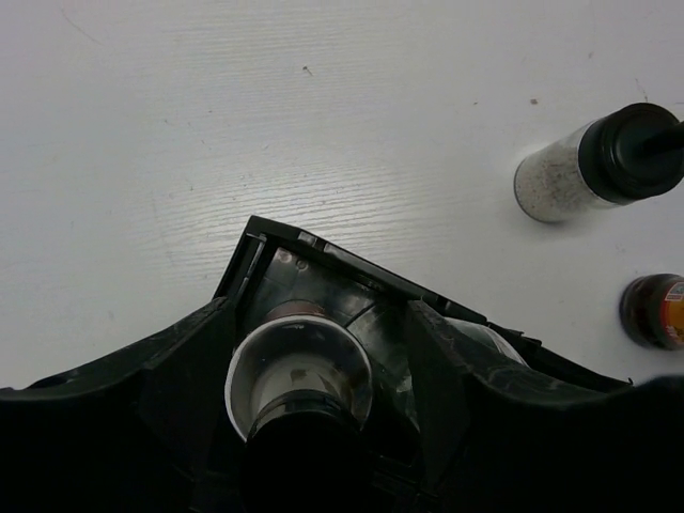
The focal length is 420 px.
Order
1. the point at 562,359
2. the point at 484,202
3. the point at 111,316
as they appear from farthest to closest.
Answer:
the point at 484,202 → the point at 111,316 → the point at 562,359

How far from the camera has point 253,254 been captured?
306 millimetres

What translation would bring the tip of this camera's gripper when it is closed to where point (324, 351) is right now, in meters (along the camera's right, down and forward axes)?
(0.001, 0.020, 0.023)

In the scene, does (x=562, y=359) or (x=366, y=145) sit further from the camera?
(x=366, y=145)

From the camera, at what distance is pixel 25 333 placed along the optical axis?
32.6 cm

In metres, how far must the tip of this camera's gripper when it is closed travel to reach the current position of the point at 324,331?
0.028

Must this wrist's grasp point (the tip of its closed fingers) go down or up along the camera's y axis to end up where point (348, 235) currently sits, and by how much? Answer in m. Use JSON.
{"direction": "up", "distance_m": 0.038}

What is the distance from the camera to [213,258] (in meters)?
0.342

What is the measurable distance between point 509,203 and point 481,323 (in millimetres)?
140

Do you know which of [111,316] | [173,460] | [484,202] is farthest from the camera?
[484,202]

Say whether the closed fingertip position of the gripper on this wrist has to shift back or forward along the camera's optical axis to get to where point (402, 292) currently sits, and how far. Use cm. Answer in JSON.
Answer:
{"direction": "forward", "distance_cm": 12.8}

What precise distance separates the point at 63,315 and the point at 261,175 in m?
0.193

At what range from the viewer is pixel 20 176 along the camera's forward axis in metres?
0.331

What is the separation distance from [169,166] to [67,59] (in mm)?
120

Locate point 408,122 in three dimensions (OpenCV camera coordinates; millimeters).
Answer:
(65, -120, 364)

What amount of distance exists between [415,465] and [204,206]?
0.249 meters

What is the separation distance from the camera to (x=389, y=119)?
0.363 metres

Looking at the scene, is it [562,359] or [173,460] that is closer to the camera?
[173,460]

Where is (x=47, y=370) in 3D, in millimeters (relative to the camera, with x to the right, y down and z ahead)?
(-225, 86, 326)

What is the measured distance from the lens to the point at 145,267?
337mm

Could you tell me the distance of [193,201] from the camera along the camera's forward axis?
343mm

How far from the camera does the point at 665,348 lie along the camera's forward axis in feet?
1.135

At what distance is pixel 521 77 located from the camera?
1.234ft

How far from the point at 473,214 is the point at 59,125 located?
0.353 metres

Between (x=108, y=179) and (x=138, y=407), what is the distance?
312 mm

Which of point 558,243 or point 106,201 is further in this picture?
point 558,243

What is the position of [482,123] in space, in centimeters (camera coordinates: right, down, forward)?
(13.2, -12.2, 37.0)
